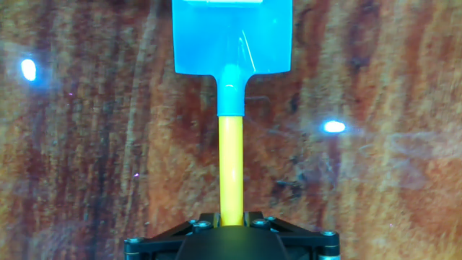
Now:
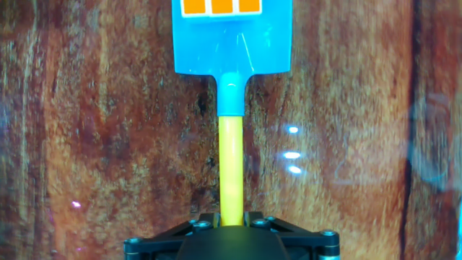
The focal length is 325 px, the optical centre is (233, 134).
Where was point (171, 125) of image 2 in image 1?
[261, 121]
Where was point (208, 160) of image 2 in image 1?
[291, 157]
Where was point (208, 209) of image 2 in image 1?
[286, 203]
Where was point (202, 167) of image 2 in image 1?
[285, 163]
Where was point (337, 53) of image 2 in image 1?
[432, 67]
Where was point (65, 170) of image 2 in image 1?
[163, 151]
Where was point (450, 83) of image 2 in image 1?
out of view
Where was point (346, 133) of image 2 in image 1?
[430, 147]
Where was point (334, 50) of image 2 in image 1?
[430, 64]
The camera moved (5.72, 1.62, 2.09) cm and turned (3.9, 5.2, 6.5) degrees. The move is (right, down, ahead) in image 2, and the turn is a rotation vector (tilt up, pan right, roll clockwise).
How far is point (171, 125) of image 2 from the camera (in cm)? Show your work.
Match in image 1: (261, 121)
Lens distortion: small
With the camera's turn undone = (261, 121) rotated by (-3.9, -5.2, -6.5) degrees = (231, 142)
Parallax in x = 231 - 171 = 60 px
Pixels from centre = 231 - 233 = -2 px
Depth = (focal length * move right - pixels from centre * move ahead) / parallax = (325 * 5.72 - (-2) * 2.09) / 60 = (1859 - (-4.18)) / 60 = 1863.18 / 60 = 31.1 cm
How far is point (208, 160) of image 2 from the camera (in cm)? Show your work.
Match in image 1: (291, 157)
Lens distortion: small
With the camera's turn undone = (291, 157) rotated by (-3.9, -5.2, -6.5) degrees = (265, 174)
Parallax in x = 265 - 208 = 57 px
Pixels from centre = 265 - 233 = 32 px
Depth = (focal length * move right - pixels from centre * move ahead) / parallax = (325 * 5.72 - 32 * 2.09) / 57 = (1859 - 66.88) / 57 = 1792.12 / 57 = 31.4 cm
